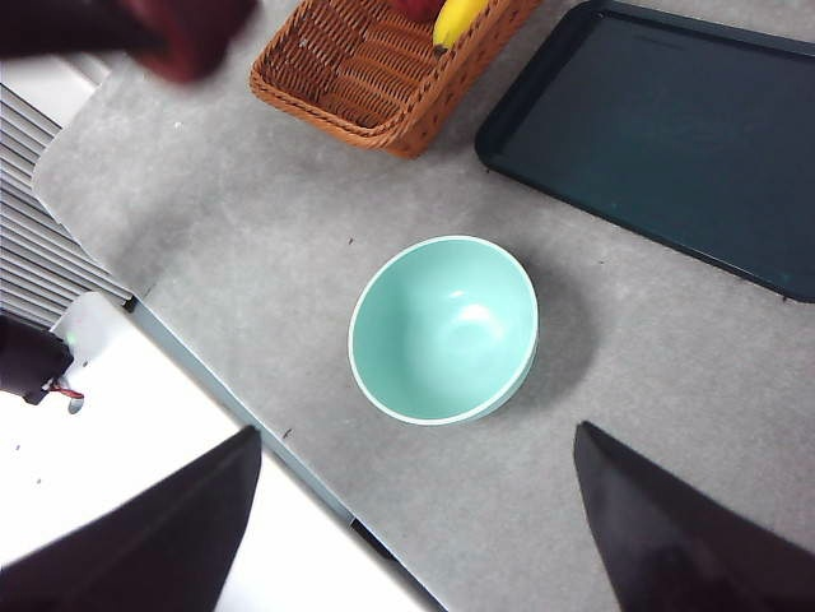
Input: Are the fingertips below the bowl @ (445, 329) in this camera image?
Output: Yes.
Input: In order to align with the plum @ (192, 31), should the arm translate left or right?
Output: left
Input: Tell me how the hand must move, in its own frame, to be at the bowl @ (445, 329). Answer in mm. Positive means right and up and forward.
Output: [19, -88, 259]
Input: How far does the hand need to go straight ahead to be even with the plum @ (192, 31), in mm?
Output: 123
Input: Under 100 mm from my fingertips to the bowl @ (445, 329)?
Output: No.
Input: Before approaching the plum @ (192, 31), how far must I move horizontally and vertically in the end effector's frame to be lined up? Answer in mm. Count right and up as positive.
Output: [-81, 88]
